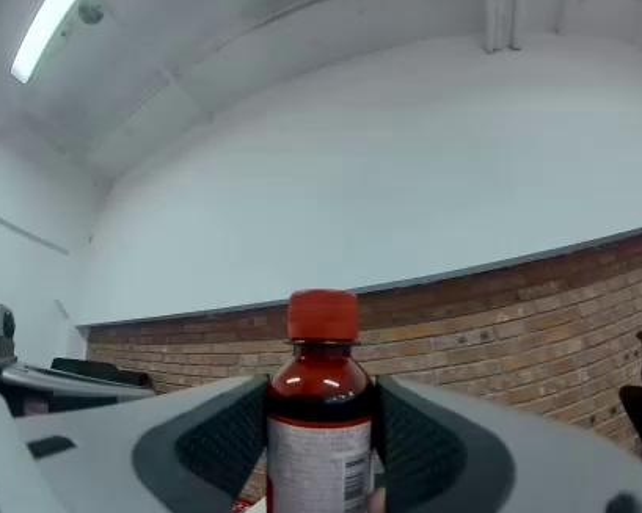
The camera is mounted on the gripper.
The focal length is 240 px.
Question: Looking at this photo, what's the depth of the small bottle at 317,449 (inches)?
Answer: 3 inches

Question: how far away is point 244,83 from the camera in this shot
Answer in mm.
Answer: 1641 millimetres

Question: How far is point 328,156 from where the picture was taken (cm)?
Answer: 113 centimetres

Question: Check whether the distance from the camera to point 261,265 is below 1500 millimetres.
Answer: Yes

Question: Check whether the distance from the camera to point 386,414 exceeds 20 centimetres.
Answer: No

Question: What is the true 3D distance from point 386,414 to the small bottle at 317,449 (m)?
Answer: 0.03 metres

